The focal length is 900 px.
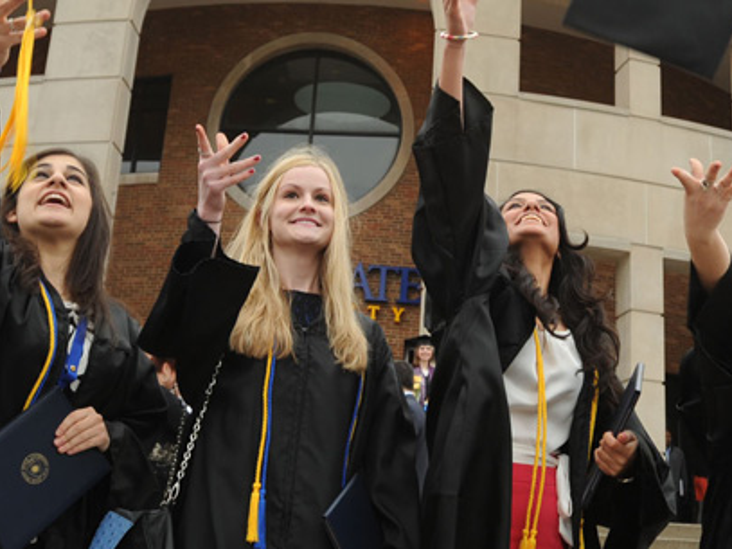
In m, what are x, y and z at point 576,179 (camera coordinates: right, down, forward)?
(3.13, -1.42, 13.17)

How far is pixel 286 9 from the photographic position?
16.5 metres

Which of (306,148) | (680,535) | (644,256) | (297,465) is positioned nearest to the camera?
(297,465)

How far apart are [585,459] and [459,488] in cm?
65

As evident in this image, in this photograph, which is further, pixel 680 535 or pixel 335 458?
pixel 680 535

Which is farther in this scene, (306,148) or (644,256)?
(644,256)

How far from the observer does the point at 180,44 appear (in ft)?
55.6

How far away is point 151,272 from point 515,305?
13.6 m

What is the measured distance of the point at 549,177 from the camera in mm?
13078

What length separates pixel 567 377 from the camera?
2993 mm

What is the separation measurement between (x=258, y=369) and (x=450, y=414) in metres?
0.60

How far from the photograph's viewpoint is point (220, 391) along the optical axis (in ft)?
8.88

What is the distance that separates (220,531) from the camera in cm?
246

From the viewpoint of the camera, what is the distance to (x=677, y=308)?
16.3 metres

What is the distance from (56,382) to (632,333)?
1107 cm

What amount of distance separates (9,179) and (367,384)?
1.28 metres

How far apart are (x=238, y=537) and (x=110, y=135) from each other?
37.5 ft

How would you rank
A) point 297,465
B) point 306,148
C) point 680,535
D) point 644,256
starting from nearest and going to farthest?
point 297,465 < point 306,148 < point 680,535 < point 644,256

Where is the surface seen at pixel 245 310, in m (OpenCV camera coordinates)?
(-0.37, 0.11, 2.80)

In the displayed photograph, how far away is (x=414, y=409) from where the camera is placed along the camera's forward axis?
9.38ft

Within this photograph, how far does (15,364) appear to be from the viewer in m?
2.64

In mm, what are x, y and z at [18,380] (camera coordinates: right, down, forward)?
(-997, 306, 2647)

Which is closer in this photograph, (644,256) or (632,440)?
(632,440)
